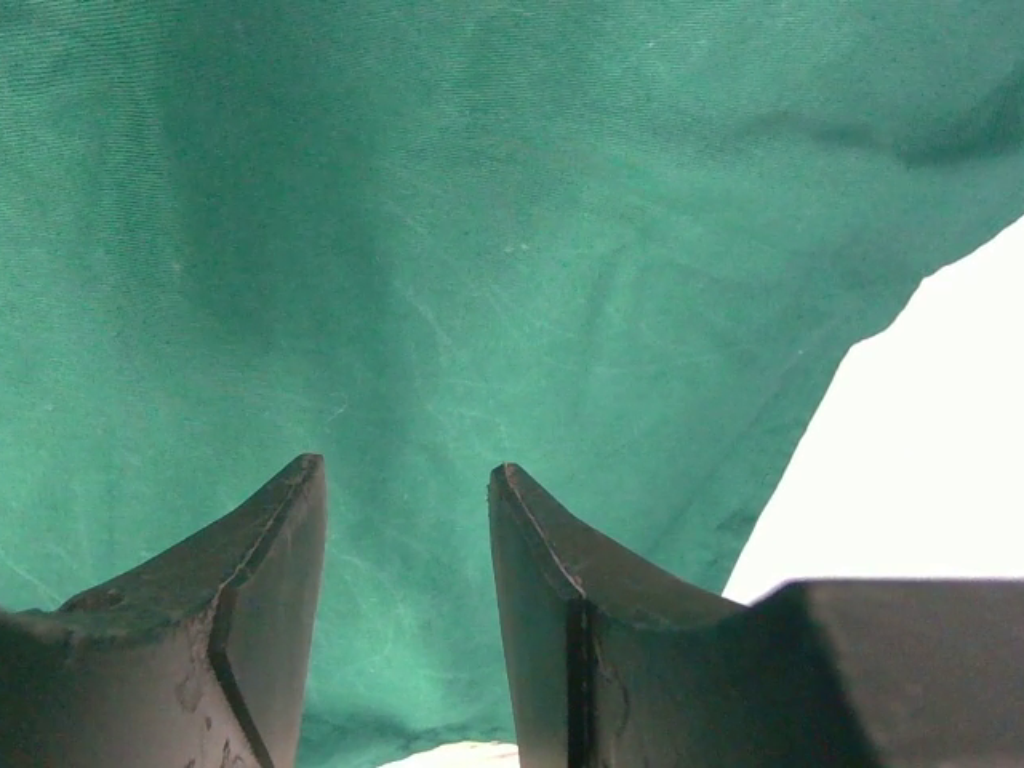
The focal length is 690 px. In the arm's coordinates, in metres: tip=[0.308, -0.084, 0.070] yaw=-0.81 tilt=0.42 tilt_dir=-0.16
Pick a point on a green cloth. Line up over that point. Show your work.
Green cloth: at (175, 240)
Spot straight below the gripper: (334, 339)
Error right in the image ≈ -0.037 m
Error up in the image ≈ 0.037 m
Image right, in the arm's axes = (cos(yaw), sin(yaw)) = (cos(-0.81), sin(-0.81)) = (0.689, -0.724)
Image up, in the arm's axes = (-sin(yaw), cos(yaw)) = (0.724, 0.689)
Move = error right × image right + error up × image up = -0.037 × (0.689, -0.724) + 0.037 × (0.724, 0.689) = (0.001, 0.052) m
Goal = tip + move = (0.308, -0.084) + (0.001, 0.052) = (0.309, -0.032) m
Distance to move = √(0.001² + 0.052²) = 0.052 m
Lined up to begin with (within 0.02 m)? 0.052 ≥ 0.02, so no
